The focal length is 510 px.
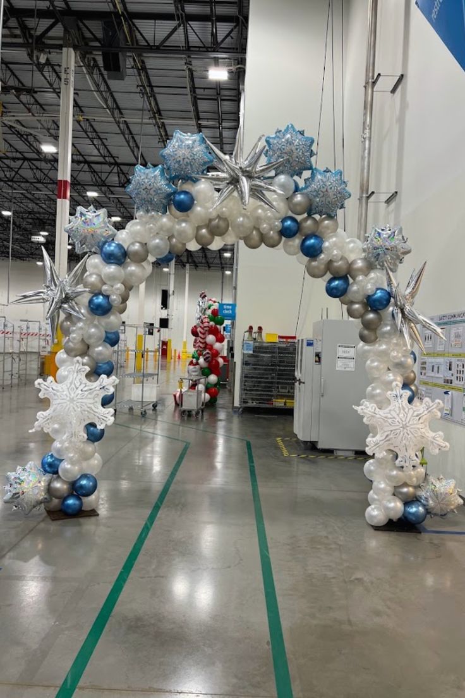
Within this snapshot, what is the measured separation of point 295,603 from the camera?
137 inches

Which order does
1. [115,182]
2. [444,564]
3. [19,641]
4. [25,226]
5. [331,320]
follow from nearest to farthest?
[19,641] < [444,564] < [331,320] < [115,182] < [25,226]

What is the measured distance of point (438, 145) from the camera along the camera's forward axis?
6660 mm

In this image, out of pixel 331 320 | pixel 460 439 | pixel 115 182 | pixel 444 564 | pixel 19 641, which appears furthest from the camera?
pixel 115 182

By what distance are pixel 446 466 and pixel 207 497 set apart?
2.95 m

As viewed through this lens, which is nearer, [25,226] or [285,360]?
[285,360]

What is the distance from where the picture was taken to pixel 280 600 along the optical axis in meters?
3.51

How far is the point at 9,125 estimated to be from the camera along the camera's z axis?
1788 cm

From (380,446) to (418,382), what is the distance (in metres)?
2.63

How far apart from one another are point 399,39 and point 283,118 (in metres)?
4.52

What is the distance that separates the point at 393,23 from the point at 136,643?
979 centimetres

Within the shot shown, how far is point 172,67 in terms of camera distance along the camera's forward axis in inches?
554

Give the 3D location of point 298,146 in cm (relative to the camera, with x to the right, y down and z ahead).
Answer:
(62, -191, 486)

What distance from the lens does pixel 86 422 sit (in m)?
4.85

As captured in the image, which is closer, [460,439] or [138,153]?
[460,439]

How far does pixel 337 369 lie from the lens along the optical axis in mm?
8148

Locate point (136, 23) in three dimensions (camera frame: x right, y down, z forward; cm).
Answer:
(-234, -797, 1259)

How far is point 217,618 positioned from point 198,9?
1323 cm

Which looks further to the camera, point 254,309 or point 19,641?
point 254,309

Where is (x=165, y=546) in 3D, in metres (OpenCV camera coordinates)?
(-0.57, 1.69, 4.39)

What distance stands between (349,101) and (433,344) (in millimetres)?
7588

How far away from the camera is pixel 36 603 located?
11.0ft

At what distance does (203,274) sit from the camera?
1540 inches
